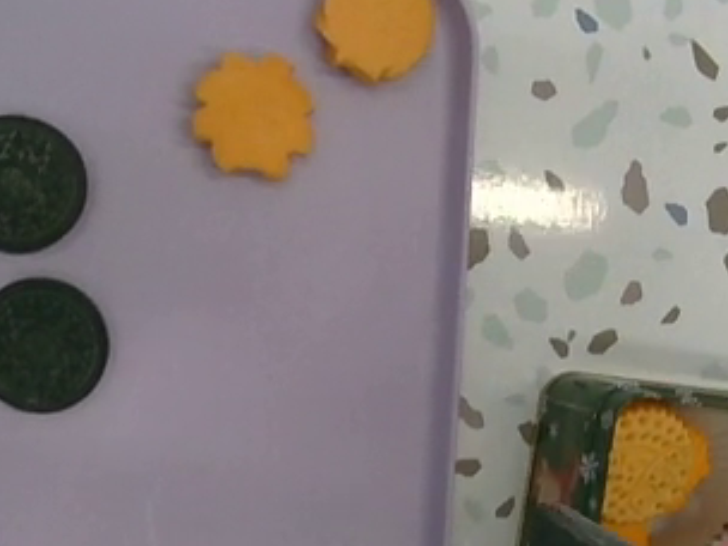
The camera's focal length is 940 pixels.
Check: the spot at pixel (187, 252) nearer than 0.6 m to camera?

Yes

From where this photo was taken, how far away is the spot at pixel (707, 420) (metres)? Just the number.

0.369

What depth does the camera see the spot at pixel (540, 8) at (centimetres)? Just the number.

37.3

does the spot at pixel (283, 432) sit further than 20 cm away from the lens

Yes

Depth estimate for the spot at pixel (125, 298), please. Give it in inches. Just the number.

12.9

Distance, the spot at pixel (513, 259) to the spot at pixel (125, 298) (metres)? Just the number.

0.150

